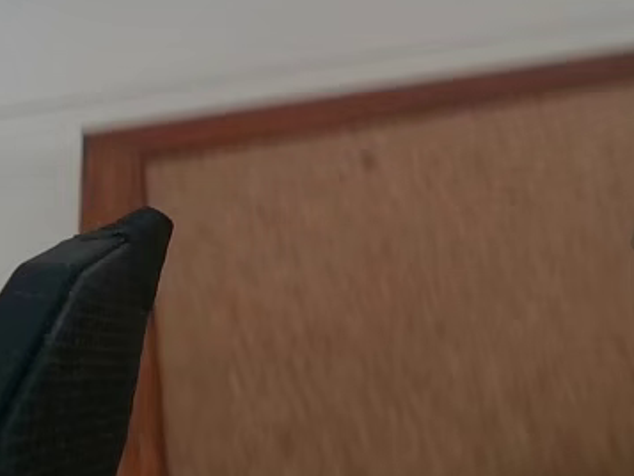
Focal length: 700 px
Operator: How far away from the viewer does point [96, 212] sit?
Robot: 202 mm
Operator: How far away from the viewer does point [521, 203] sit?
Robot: 199 mm
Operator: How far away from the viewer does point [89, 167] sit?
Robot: 217 mm
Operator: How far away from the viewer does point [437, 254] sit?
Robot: 187 mm
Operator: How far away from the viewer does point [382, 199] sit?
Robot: 202 mm
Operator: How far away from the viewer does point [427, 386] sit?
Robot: 159 mm
